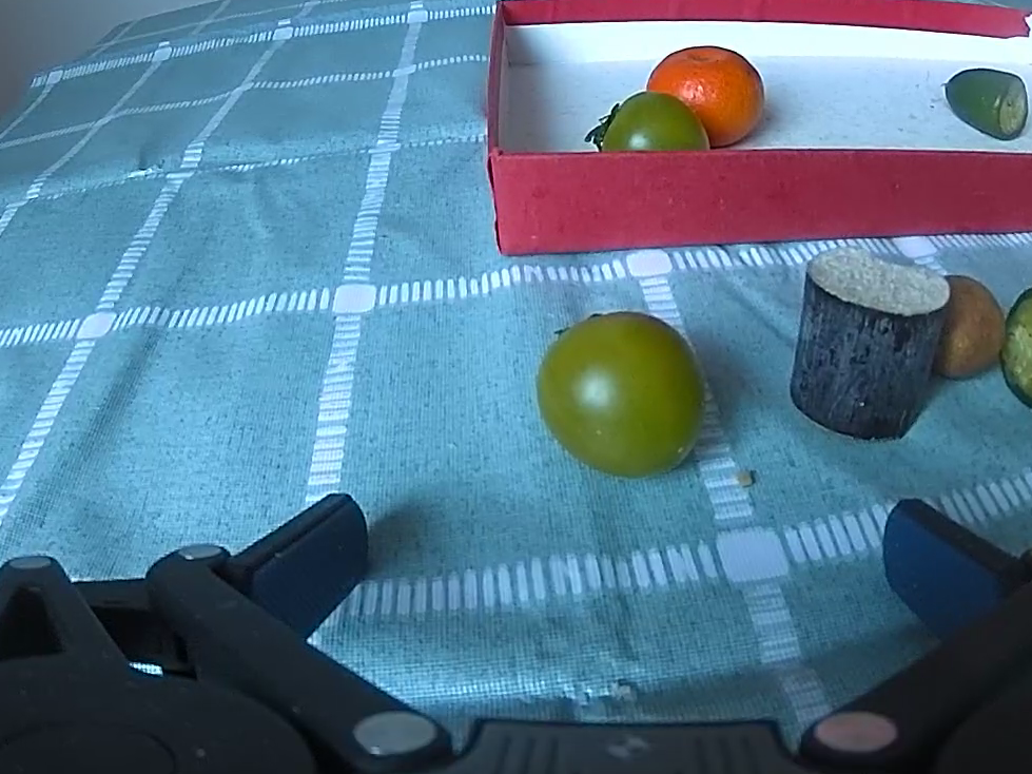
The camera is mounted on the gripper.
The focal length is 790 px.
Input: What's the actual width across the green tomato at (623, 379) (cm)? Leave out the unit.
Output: 3.4
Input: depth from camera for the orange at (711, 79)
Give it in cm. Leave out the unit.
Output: 27.9
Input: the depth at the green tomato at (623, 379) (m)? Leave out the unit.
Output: 0.155
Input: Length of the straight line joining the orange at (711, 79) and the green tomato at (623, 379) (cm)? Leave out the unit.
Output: 16.2
